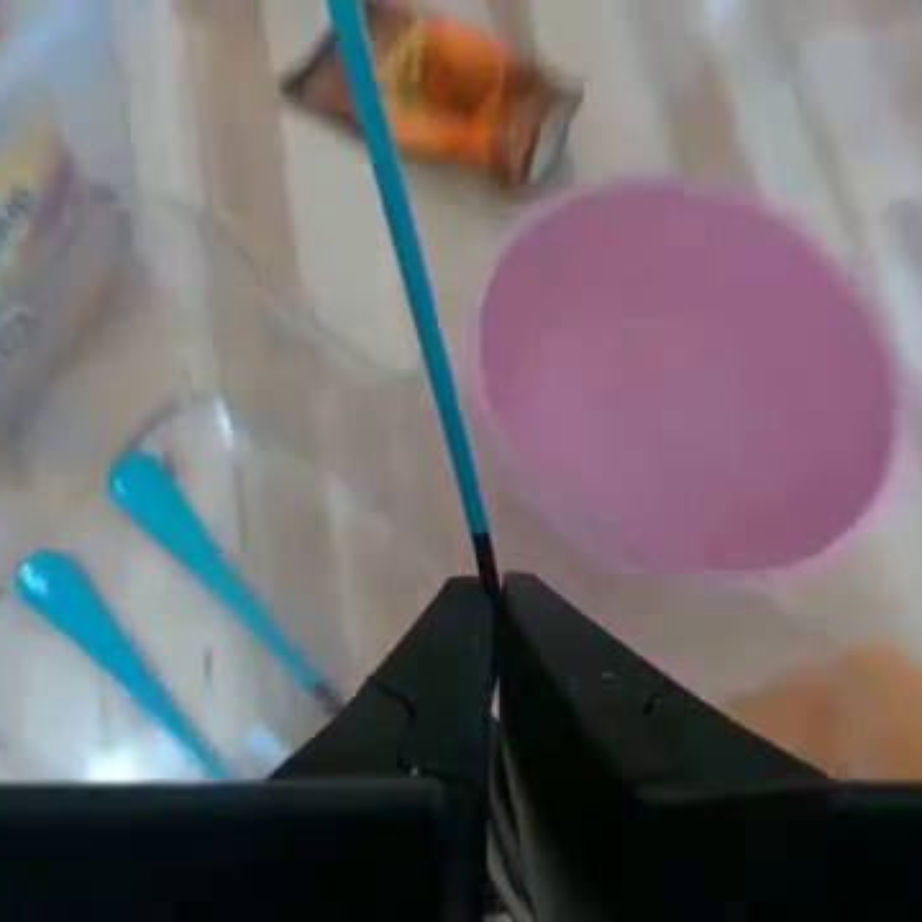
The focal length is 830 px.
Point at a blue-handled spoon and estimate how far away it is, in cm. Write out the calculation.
Position in the image: (55, 587)
Edge pixels: (27, 558), (201, 732)
Span in the image = √((201 - 27)² + (732 - 558)²) = 246 px
Real span ≈ 8.7 cm
Depth = focal length × real span / span in the image = 830 × 8.7 / 246 = 29.4 cm
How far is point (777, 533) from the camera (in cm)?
27.5
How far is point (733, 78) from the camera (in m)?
0.420
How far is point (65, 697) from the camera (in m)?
0.284
